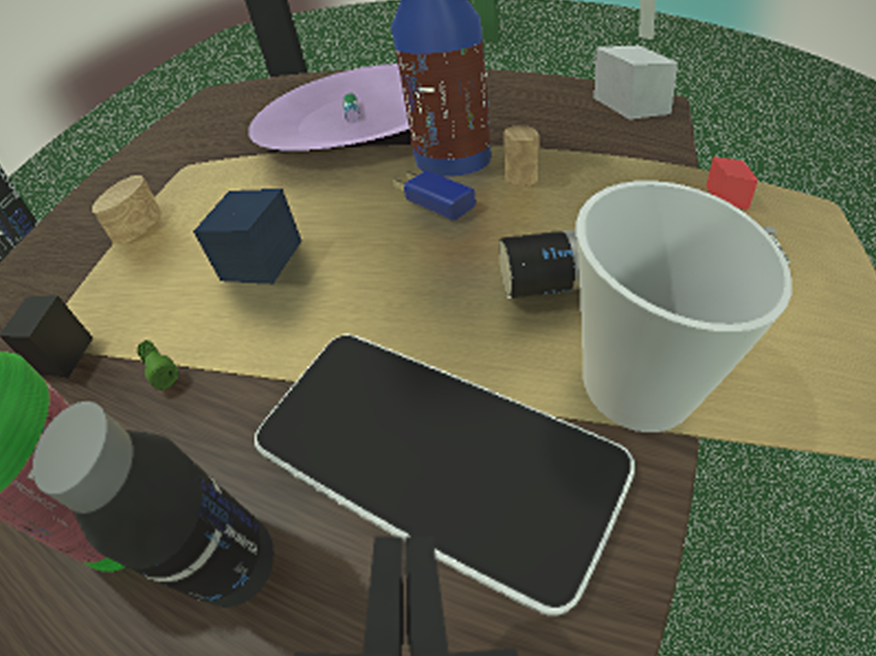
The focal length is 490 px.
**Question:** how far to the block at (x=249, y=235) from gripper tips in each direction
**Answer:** 8.9 centimetres left; 11.2 centimetres up; 16.0 centimetres forward

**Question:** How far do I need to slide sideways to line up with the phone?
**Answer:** 2.1 centimetres right

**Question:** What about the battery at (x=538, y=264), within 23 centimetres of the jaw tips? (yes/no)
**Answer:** yes

